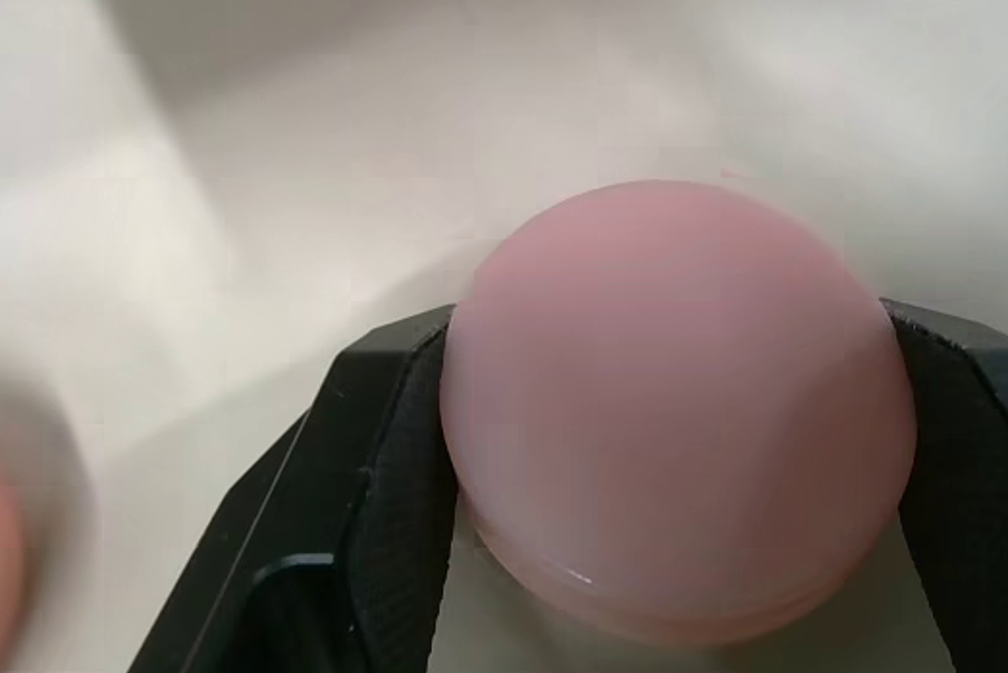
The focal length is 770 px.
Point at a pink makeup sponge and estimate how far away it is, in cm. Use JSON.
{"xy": [681, 405], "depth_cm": 8.0}
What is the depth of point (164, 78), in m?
0.132
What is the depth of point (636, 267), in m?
0.090
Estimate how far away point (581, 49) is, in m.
0.137
